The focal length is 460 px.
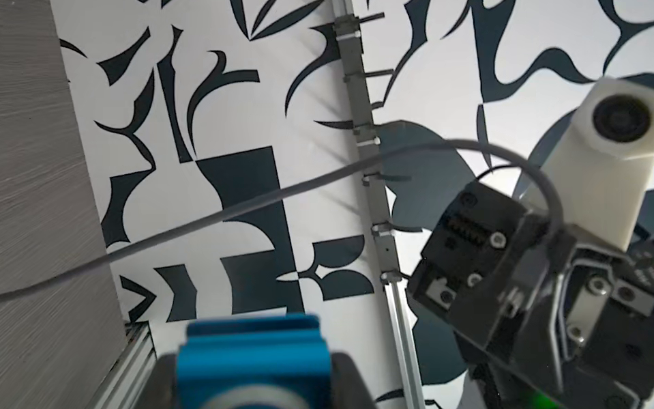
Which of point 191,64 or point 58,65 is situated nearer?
point 58,65

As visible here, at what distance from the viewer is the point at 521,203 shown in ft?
0.790

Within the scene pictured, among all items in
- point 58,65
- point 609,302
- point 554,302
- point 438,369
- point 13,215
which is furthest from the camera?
point 438,369

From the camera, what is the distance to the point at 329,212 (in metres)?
0.792

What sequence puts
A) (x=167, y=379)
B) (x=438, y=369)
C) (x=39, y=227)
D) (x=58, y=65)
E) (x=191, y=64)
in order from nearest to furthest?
(x=167, y=379) < (x=39, y=227) < (x=58, y=65) < (x=191, y=64) < (x=438, y=369)

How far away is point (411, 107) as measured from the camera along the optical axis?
745mm

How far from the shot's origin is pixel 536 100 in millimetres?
747

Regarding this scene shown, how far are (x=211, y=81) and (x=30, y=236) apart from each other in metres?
0.351

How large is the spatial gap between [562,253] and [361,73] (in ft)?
1.785

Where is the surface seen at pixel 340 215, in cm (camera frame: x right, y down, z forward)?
(1.7, 1.1, 79.4)

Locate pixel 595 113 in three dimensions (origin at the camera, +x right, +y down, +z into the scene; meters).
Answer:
(0.122, -0.042, 0.236)

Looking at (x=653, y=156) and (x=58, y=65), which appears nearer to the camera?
(x=653, y=156)

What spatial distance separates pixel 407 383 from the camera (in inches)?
34.24

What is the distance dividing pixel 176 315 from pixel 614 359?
2.444ft

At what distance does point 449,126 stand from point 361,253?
241 mm

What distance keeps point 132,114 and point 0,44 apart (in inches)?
9.98

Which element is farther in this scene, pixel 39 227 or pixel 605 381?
pixel 39 227

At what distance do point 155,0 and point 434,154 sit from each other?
51.0cm

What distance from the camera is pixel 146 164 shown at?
0.762 m

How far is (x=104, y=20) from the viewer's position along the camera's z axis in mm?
688

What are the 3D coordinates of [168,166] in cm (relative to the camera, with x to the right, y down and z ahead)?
(-27.8, -6.3, 76.4)

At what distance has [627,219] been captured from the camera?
0.234 m

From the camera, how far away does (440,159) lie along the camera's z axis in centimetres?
76.7
